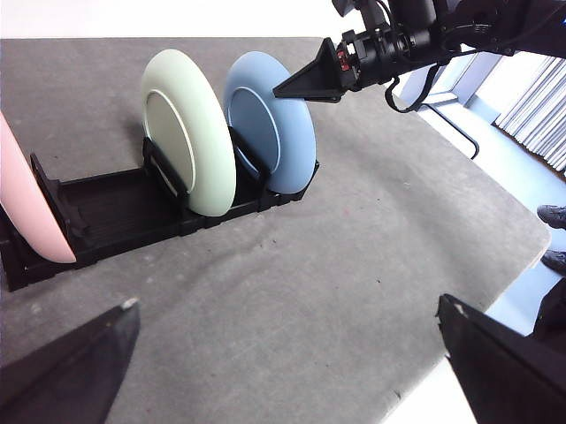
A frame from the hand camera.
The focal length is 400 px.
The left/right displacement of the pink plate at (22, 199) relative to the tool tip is 205 mm left.
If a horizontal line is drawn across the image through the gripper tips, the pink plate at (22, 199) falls above it.
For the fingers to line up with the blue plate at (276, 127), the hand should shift 17 mm left.
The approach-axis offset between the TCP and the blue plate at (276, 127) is 386 mm.
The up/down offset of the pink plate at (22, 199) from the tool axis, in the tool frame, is 27 mm down.
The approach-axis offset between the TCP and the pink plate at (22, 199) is 187 mm.
